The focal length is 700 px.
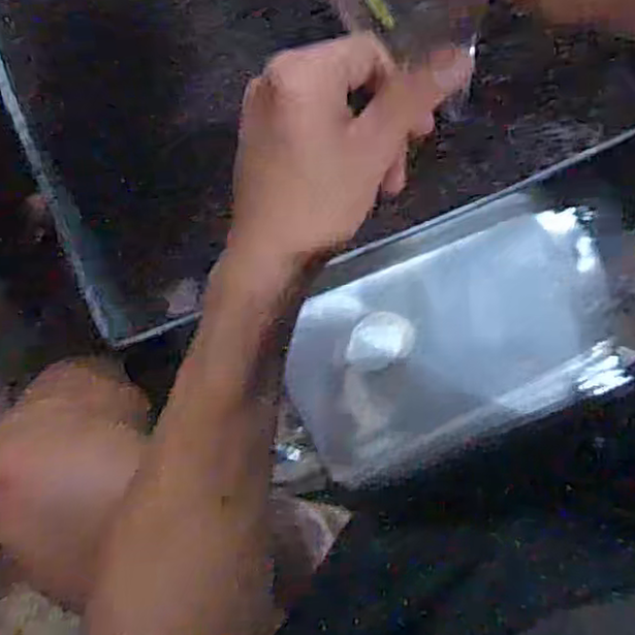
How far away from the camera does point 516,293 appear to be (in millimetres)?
500

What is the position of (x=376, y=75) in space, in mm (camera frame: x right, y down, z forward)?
(25, -101, 290)

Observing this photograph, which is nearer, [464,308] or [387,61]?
[387,61]

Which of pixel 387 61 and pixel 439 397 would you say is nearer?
pixel 387 61

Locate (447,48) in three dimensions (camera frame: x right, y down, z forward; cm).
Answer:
(5.5, -11.4, 29.2)

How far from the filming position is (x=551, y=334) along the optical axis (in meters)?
0.49

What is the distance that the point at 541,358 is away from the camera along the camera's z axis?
49.1cm

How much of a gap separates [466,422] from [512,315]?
0.08 metres

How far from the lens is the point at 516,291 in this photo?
50.0 cm

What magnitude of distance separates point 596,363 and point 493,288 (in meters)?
0.09

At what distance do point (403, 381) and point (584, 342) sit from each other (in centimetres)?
12.7

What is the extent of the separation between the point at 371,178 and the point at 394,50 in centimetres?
5.4

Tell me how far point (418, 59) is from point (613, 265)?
12.71 inches

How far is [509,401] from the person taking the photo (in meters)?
0.49

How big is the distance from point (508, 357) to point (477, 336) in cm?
2.6

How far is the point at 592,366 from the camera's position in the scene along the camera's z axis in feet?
1.58

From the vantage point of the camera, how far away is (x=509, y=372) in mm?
494

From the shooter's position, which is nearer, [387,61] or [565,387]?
[387,61]

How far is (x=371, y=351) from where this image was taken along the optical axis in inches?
19.26

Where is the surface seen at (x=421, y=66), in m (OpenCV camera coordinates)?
(0.045, -0.107, 0.294)

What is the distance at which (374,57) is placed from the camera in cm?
28.8
